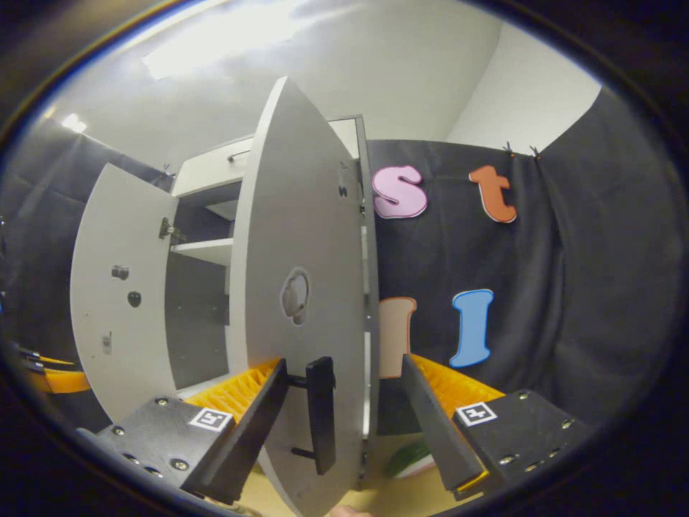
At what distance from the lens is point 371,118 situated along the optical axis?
153.0 cm

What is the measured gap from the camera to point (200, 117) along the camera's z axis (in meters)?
1.065

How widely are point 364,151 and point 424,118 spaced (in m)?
1.670

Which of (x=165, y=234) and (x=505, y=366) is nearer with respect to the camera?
(x=165, y=234)

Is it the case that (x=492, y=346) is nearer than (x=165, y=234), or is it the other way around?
(x=165, y=234)

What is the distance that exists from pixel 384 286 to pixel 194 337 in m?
0.562

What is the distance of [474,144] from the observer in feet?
4.150

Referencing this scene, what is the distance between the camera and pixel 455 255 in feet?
2.102

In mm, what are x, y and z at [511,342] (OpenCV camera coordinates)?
(545, 305, 554)

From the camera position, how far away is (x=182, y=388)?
393 mm

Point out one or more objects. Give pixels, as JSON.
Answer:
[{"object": "black bar handle", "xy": [319, 413]}]

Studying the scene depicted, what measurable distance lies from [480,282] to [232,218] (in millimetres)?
809

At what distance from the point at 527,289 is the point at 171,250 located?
103.6 centimetres

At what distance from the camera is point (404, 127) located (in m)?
1.622

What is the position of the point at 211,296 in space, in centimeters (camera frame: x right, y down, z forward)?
(-38.7, 12.5, 57.9)

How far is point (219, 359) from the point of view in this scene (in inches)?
22.29

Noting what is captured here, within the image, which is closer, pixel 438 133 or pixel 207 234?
pixel 207 234

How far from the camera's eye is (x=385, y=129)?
5.455 ft
